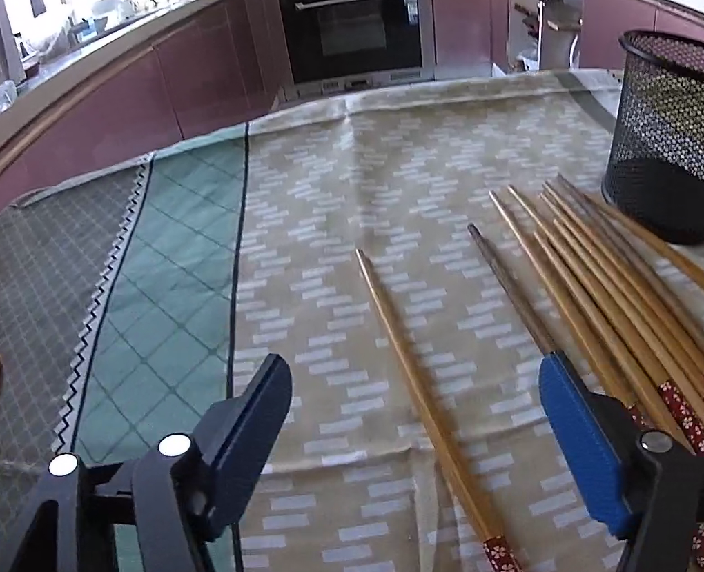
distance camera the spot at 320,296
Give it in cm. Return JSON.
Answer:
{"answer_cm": 19.9}
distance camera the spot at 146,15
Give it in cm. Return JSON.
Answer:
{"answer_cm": 135.6}
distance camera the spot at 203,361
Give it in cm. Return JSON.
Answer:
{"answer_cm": 18.3}
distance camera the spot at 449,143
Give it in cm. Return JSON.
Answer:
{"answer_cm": 28.0}
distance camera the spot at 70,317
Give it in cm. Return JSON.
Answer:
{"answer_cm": 21.5}
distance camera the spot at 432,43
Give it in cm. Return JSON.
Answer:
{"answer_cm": 209.1}
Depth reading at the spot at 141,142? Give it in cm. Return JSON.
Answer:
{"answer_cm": 82.8}
